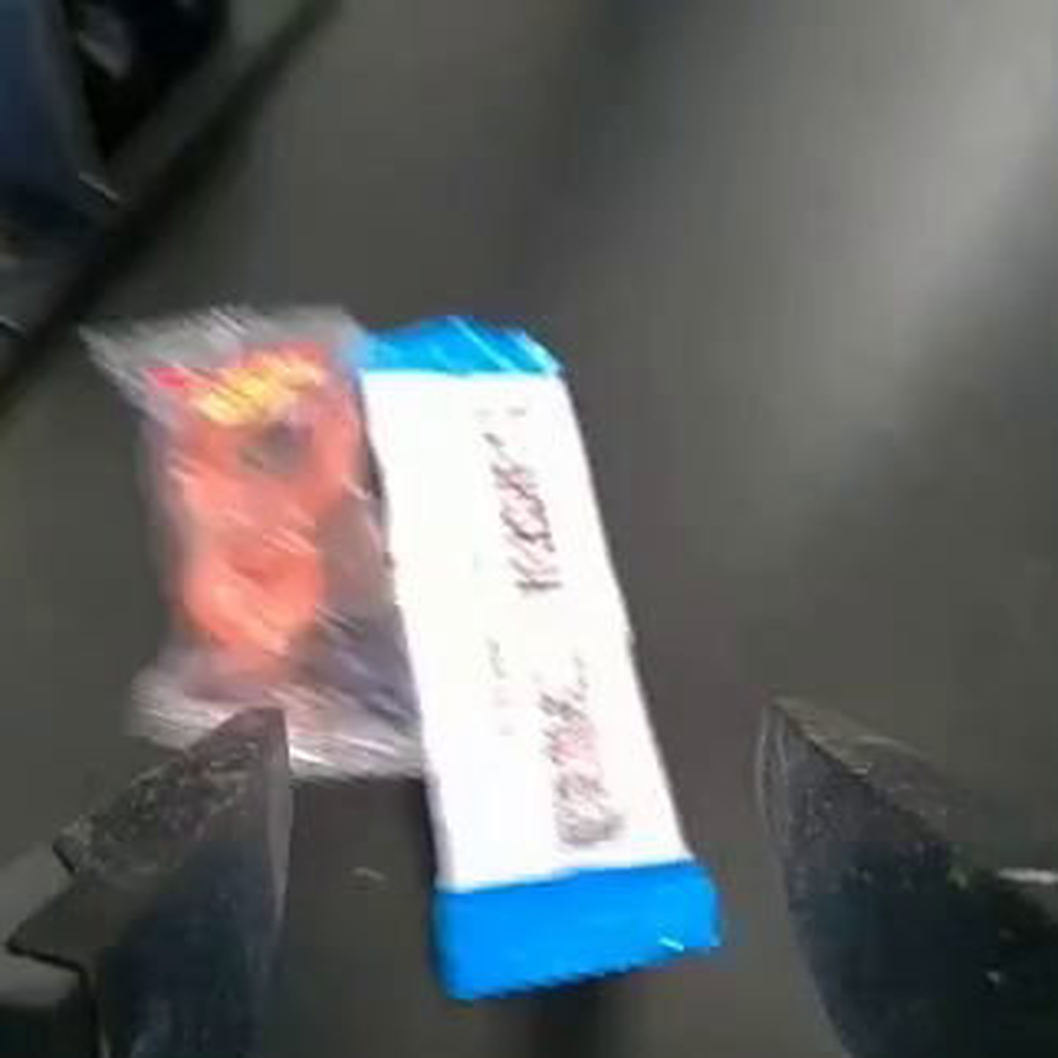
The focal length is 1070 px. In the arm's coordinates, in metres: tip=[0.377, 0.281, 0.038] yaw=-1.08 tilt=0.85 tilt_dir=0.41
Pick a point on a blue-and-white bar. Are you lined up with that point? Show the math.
Blue-and-white bar: pixel (540, 711)
Spot straight below the gripper: (475, 839)
Gap right in the picture ≈ 0.010 m
Gap up in the picture ≈ 0.019 m
Picture right, in the arm's axes = (cos(yaw), sin(yaw)) = (cos(-1.08), sin(-1.08)) = (0.471, -0.882)
Picture up, in the arm's axes = (-sin(yaw), cos(yaw)) = (0.882, 0.471)
Move = gap right × picture right + gap up × picture up = 0.010 × (0.471, -0.882) + 0.019 × (0.882, 0.471) = (0.021, 0.000) m
New position = tip + move = (0.377, 0.281) + (0.021, 0.000) = (0.398, 0.281) m
Distance to move = √(0.021² + 0.000²) = 0.021 m
Lined up (within 0.02 m)? 0.021 ≥ 0.02, so no
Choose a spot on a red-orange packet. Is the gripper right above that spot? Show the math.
Red-orange packet: pixel (248, 540)
Spot straight below the gripper: (475, 839)
Gap right in the picture ≈ -0.032 m
Gap up in the picture ≈ 0.042 m
Picture right, in the arm's axes = (cos(yaw), sin(yaw)) = (cos(-1.08), sin(-1.08)) = (0.471, -0.882)
Picture up, in the arm's axes = (-sin(yaw), cos(yaw)) = (0.882, 0.471)
Move = gap right × picture right + gap up × picture up = -0.032 × (0.471, -0.882) + 0.042 × (0.882, 0.471) = (0.022, 0.048) m
New position = tip + move = (0.377, 0.281) + (0.022, 0.048) = (0.399, 0.329) m
Distance to move = √(0.022² + 0.048²) = 0.053 m
Lined up (within 0.02 m)? 0.053 ≥ 0.02, so no
